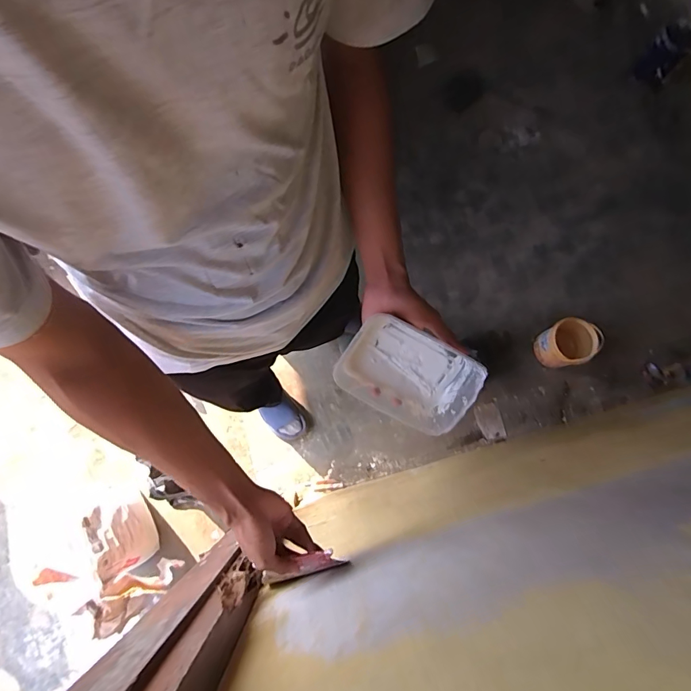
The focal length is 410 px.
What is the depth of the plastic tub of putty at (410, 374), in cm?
53.4
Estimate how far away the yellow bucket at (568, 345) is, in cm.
145.6
